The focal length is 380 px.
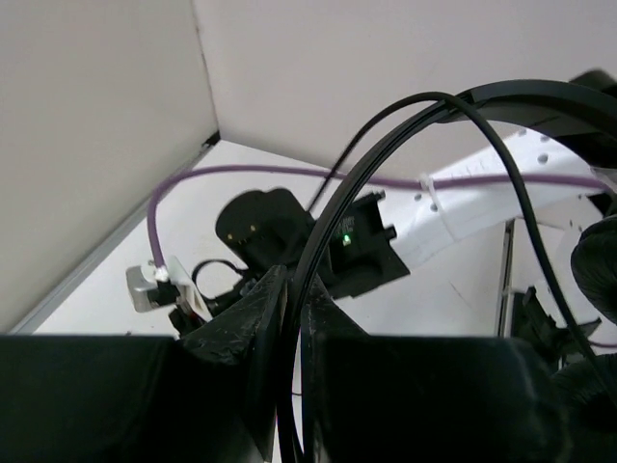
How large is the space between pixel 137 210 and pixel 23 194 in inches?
9.42

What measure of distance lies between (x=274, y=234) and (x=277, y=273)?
0.186m

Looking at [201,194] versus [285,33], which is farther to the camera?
[201,194]

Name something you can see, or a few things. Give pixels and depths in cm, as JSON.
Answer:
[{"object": "thin black headband", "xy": [521, 94], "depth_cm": 11.1}]

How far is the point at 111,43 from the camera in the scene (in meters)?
0.621

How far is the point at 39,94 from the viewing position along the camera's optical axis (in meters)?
0.543

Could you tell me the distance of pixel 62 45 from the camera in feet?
1.807

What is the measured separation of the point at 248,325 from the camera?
87 millimetres

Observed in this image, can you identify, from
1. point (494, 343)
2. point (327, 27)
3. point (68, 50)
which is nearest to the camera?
point (494, 343)

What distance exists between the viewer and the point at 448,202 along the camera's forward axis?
306 mm

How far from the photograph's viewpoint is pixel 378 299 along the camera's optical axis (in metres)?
0.663

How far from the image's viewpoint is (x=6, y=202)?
1.818ft

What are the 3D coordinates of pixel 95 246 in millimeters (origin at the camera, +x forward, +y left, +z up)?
(741, 419, -23)

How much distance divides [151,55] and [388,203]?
60.4 centimetres

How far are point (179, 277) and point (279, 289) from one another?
0.226m

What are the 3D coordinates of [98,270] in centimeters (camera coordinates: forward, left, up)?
(69.4, 38.7, -6.6)

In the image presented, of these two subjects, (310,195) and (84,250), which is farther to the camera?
(310,195)

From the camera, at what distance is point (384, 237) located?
0.322 metres
